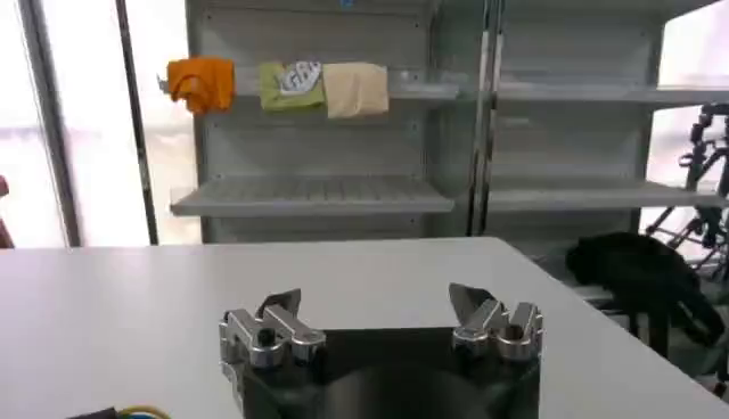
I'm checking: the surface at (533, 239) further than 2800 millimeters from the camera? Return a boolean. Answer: False
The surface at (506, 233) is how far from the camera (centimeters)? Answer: Approximately 169.7 centimeters
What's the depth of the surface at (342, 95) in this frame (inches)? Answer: Approximately 44.5 inches
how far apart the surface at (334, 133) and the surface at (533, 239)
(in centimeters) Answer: Approximately 101.2 centimeters
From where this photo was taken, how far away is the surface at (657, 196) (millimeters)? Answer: Approximately 1370 millimeters
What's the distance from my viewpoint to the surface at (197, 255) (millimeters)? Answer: Approximately 612 millimeters
